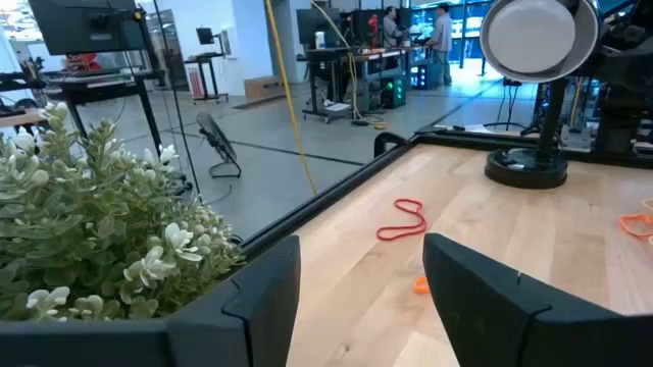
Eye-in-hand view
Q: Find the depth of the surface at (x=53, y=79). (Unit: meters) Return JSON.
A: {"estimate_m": 2.153}
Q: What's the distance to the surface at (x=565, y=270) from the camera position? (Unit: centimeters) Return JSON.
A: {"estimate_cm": 34.8}
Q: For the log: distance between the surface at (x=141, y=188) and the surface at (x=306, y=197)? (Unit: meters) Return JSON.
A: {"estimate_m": 2.509}
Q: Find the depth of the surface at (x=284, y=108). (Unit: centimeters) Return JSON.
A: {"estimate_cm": 589.3}
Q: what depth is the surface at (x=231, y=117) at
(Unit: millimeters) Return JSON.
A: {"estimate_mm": 5381}
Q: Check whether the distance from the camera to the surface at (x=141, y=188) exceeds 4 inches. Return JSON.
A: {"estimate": true}
